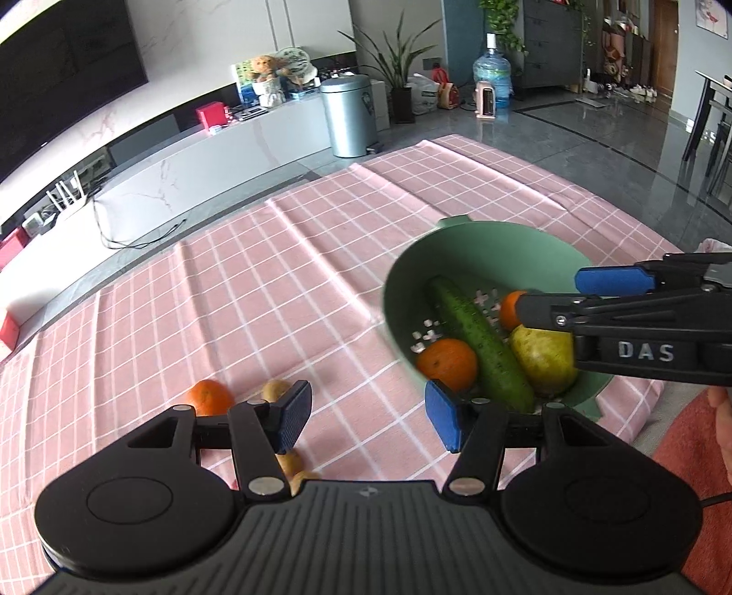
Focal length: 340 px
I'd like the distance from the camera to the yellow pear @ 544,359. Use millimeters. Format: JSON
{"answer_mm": 234}
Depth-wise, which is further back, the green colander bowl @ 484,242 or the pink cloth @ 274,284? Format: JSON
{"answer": "pink cloth"}
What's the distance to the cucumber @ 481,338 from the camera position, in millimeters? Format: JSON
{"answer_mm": 255}
